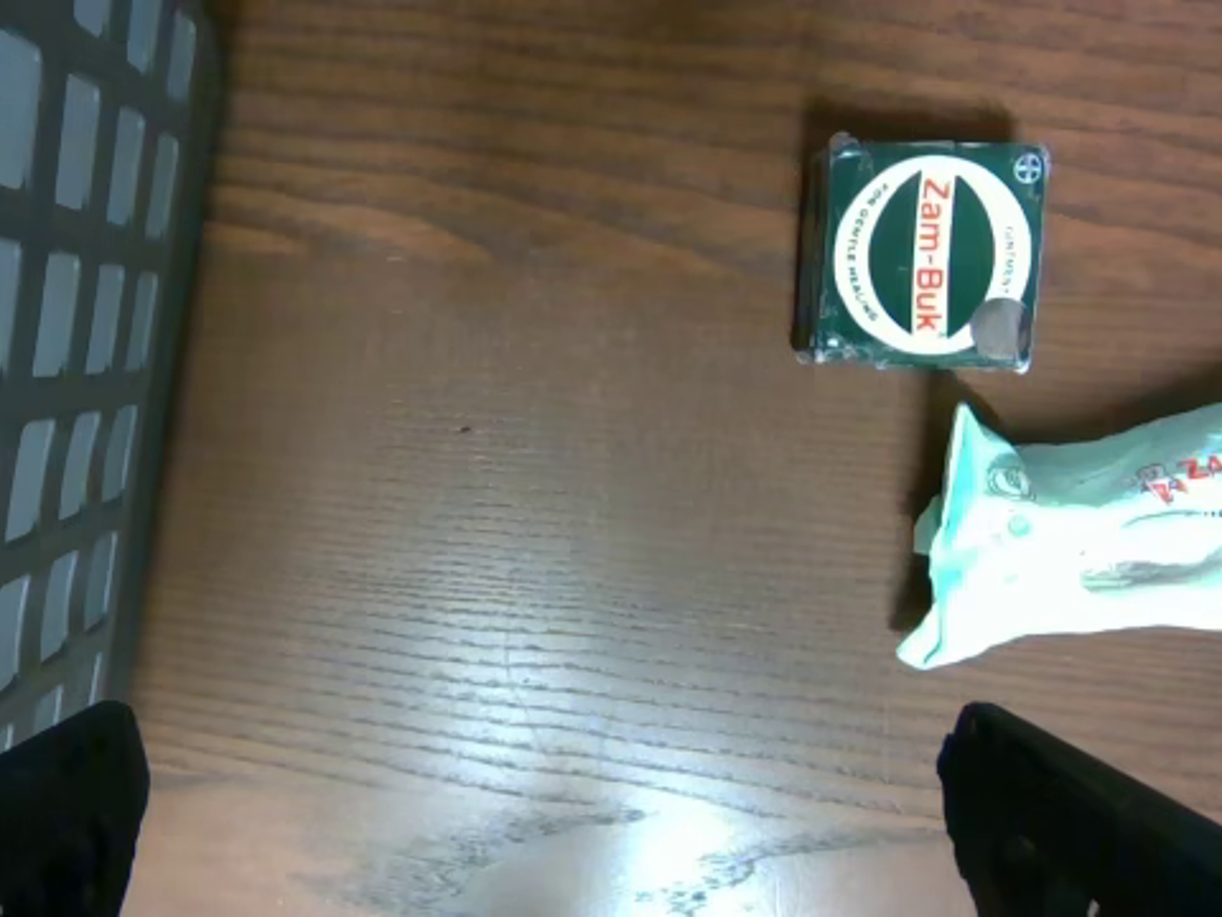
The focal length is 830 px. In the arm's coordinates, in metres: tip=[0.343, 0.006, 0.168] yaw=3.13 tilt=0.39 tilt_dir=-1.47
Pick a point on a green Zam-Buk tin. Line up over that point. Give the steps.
Green Zam-Buk tin: pixel (922, 240)
Where the gripper would land: (557, 525)
Error right in the image ~ 0.103 m
Error up in the image ~ 0.088 m
Image right, in the arm's axes = (cos(yaw), sin(yaw)) = (cos(3.13), sin(3.13)) = (-1.000, 0.012)
Image up, in the arm's axes = (-sin(yaw), cos(yaw)) = (-0.012, -1.000)
Move = error right * image right + error up * image up = 0.103 * (-1.000, 0.012) + 0.088 * (-0.012, -1.000) = (-0.104, -0.087) m
Target = tip + move = (0.343, 0.006) + (-0.104, -0.087) = (0.239, -0.081) m
Length of the move = sqrt((-0.104)**2 + (-0.087)**2) = 0.136 m
Lined up to begin with (within 0.02 m)? 0.136 >= 0.02, so no
